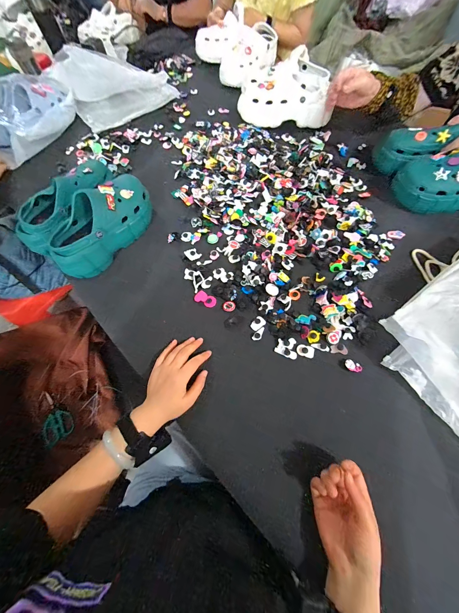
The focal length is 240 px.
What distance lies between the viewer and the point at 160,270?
549 millimetres

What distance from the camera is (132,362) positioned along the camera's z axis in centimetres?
46.3

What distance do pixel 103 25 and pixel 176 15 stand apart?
363mm

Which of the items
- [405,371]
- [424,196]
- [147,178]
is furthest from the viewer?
[147,178]

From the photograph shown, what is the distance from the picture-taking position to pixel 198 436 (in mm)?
434

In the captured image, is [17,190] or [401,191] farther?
[17,190]

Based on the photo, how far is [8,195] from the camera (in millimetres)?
705

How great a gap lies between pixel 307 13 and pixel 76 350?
1416 mm

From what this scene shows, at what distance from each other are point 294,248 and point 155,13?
153.9 centimetres

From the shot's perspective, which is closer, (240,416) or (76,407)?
(240,416)

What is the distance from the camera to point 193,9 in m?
1.164

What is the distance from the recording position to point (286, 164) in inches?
25.11

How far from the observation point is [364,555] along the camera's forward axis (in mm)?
287

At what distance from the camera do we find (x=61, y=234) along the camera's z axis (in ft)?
1.690

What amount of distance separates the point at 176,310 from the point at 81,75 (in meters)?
0.826

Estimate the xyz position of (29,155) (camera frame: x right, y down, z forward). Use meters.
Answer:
(-0.587, -0.442, 0.705)

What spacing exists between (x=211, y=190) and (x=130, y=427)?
557 mm

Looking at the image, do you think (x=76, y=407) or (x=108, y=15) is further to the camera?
(x=108, y=15)

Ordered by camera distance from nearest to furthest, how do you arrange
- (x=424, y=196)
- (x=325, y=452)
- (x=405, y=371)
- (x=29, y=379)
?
(x=325, y=452), (x=405, y=371), (x=424, y=196), (x=29, y=379)

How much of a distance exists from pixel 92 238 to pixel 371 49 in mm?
1446

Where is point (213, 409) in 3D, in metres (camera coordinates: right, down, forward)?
(-0.031, 0.190, 0.446)

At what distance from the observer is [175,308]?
50.8 centimetres

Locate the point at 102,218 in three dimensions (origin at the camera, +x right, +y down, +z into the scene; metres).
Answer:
(-0.264, -0.184, 0.501)
